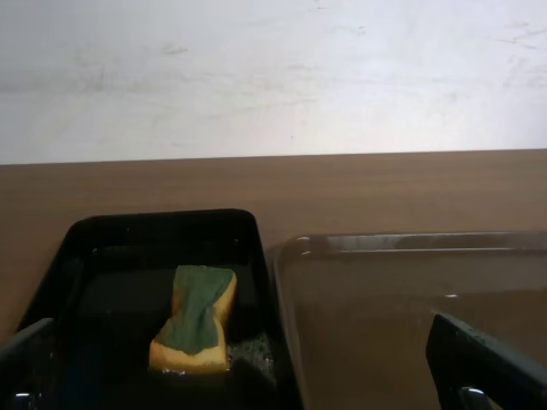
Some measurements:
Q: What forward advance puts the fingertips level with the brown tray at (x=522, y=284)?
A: 221 mm from the fingertips.
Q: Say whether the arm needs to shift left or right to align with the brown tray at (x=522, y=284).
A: Hmm, right.
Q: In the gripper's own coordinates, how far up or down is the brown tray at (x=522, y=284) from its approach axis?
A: It's 156 mm down.
